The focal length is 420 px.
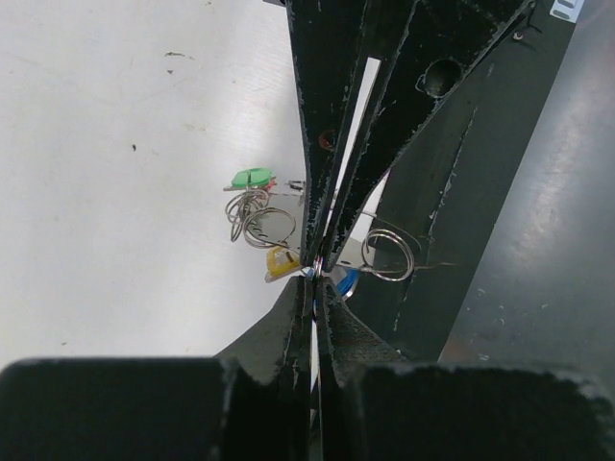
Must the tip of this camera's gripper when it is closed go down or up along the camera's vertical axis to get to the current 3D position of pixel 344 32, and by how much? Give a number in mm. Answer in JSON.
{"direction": "up", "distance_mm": 66}

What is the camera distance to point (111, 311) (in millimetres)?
439

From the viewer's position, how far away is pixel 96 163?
0.411 meters

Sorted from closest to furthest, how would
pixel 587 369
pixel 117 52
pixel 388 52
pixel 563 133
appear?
pixel 388 52 < pixel 117 52 < pixel 563 133 < pixel 587 369

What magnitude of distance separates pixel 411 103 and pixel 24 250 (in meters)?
0.448

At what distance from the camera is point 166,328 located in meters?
0.445

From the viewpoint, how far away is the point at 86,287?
43.3 centimetres

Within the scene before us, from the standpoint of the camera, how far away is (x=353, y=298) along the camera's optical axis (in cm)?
44.9

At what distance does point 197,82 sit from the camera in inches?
15.77

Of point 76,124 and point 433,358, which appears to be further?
point 433,358

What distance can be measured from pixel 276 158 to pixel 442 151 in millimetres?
169

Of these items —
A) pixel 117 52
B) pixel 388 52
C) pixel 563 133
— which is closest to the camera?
pixel 388 52

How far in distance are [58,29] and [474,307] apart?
0.499 meters

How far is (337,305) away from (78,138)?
388 mm

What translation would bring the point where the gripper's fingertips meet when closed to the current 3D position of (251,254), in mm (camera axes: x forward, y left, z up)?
(285, 61, -6)

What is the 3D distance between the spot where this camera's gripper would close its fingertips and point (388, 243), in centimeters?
30.2

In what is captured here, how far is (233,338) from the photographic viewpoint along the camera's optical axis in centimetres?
45.1

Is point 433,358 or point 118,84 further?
point 433,358

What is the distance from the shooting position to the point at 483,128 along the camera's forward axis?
1.380 ft

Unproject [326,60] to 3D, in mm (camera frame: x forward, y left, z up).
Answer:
(102, -5, 42)

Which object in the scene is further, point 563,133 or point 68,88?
point 563,133

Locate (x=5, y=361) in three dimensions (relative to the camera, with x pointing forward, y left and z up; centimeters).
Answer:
(44.4, 31.9, -13.9)

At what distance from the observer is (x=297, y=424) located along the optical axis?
0.063 metres

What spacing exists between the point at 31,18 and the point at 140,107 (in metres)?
0.120

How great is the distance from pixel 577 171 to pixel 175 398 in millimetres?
508

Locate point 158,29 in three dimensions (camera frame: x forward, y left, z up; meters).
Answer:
(0.390, 0.138, 0.187)

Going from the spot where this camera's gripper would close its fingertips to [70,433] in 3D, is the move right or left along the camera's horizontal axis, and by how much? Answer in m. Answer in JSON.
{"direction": "left", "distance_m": 0.021}
